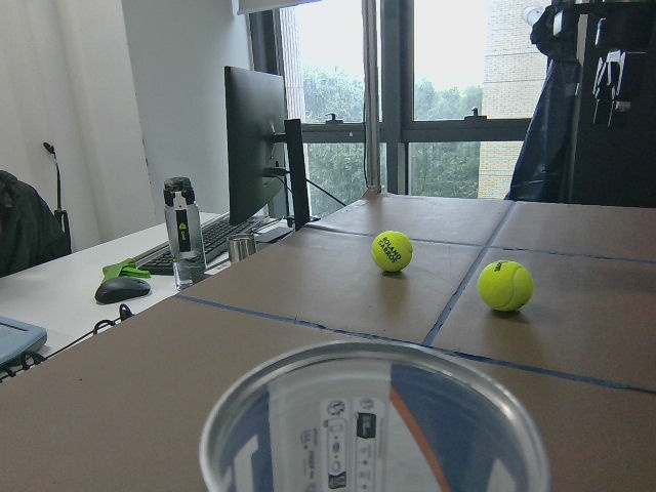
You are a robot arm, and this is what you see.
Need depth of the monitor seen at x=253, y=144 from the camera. 106.5 cm.
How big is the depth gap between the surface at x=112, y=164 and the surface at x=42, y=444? 187.2 cm.
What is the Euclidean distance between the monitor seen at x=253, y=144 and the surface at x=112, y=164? 152.0 cm.
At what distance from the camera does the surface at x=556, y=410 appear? 43.4 cm.
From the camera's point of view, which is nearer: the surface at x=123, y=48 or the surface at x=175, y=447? The surface at x=175, y=447.
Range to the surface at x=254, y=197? 109.3 cm.
